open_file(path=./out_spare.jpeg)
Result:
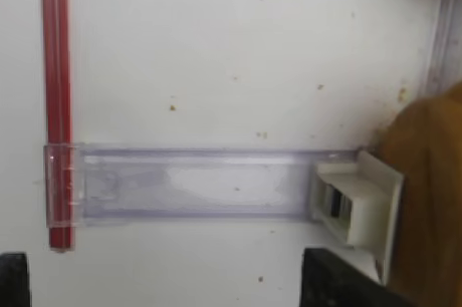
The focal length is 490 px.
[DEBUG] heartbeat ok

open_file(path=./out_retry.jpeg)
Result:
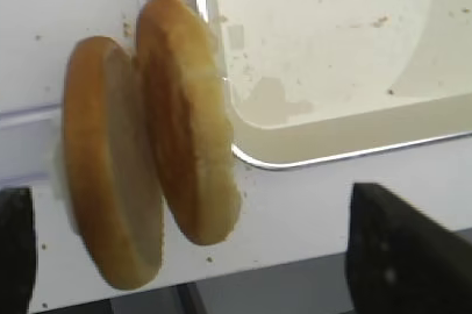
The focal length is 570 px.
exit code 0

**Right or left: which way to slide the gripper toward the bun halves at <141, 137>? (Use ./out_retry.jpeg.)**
left

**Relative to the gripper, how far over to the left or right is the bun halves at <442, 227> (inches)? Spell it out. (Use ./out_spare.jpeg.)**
right: three inches

